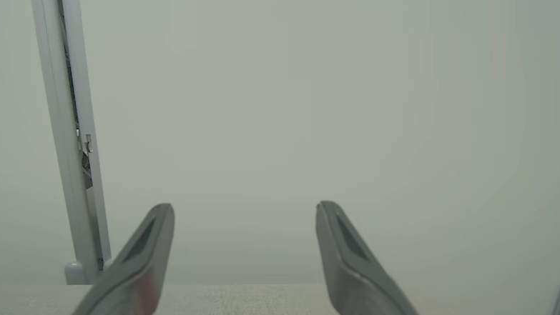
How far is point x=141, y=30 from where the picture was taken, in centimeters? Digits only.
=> 58.2
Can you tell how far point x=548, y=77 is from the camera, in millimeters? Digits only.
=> 653
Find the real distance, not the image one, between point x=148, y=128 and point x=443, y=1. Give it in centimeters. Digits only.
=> 53.7
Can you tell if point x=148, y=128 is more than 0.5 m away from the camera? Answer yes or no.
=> yes
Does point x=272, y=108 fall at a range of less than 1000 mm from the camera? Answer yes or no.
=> yes
